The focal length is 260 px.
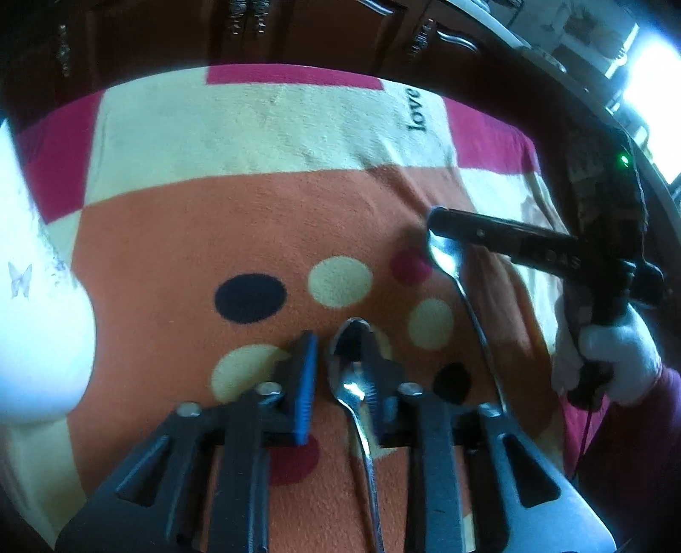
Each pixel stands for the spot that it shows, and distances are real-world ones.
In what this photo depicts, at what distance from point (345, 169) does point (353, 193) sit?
25 mm

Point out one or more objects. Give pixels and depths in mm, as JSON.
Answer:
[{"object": "small spoon", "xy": [351, 374], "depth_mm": 122}, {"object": "towel", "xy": [255, 136], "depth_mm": 168}]

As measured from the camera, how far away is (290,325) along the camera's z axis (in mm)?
131

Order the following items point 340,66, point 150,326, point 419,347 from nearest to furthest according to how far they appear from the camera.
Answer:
point 150,326
point 419,347
point 340,66

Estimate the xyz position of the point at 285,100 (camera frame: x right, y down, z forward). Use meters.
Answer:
(-0.041, -0.143, 0.172)

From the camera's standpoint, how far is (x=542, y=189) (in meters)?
0.31

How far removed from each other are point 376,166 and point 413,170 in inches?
1.52

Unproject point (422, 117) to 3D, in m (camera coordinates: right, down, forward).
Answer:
(0.088, -0.166, 0.223)

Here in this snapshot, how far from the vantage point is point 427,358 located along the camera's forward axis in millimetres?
144

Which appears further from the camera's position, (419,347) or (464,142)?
(464,142)

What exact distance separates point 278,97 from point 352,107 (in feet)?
0.21

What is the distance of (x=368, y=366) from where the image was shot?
0.10m

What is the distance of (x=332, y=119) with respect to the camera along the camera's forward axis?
19.0 centimetres

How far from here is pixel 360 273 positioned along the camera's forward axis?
6.19 inches

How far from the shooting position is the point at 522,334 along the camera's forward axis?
174mm

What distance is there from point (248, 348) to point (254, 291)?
0.03 m

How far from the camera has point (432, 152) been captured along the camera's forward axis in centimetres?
23.0

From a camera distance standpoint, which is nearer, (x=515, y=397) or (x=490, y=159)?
(x=515, y=397)
